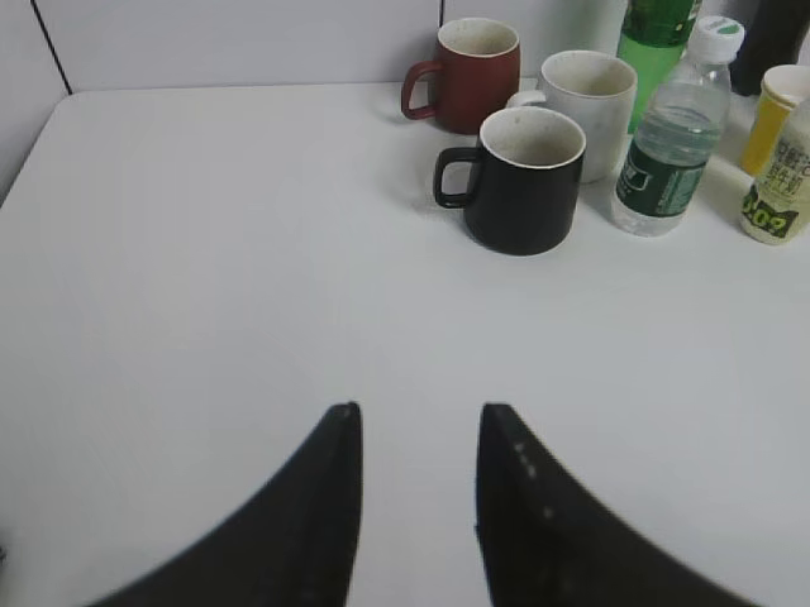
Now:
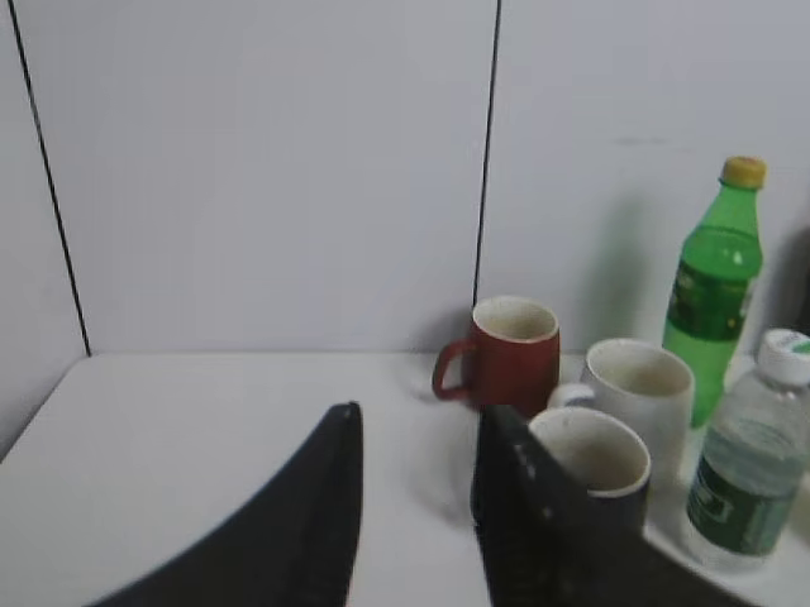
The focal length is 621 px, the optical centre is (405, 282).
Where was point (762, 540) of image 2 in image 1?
[674, 204]
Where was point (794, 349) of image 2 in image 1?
[720, 31]
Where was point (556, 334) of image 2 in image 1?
[516, 48]
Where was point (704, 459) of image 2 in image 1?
[633, 142]
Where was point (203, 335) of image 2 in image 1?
[177, 70]
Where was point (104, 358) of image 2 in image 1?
[86, 96]
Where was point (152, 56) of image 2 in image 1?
out of view
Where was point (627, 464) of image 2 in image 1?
[568, 151]
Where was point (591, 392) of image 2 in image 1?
[544, 97]
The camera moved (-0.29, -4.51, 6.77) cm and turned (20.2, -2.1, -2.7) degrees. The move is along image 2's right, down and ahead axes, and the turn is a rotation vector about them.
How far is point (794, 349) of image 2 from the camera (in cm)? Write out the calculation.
Match in image 1: (720, 31)
Lens distortion: small
With the camera's turn undone = (720, 31) rotated by (-20.2, 2.1, 2.7) degrees = (732, 274)
Shift in y = 274 − 349 = -75 px
Pixels from centre = 274 − 282 = -8 px
Depth = (focal length × move down − pixels from centre × move ahead) / shift = (621 × (-4.51) − (-8) × 6.77) / (-75) = (-2800.71 − (-54.16)) / (-75) = -2746.55 / (-75) = 36.6 cm
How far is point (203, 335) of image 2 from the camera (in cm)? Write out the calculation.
Match in image 1: (177, 70)
Lens distortion: small
With the camera's turn undone = (177, 70) rotated by (-20.2, 2.1, 2.7) degrees = (219, 289)
Shift in y = 289 − 335 = -46 px
Pixels from centre = 289 − 282 = 7 px
Depth = (focal length × move down − pixels from centre × move ahead) / shift = (621 × (-4.51) − 7 × 6.77) / (-46) = (-2800.71 − 47.39) / (-46) = -2848.1 / (-46) = 61.9 cm
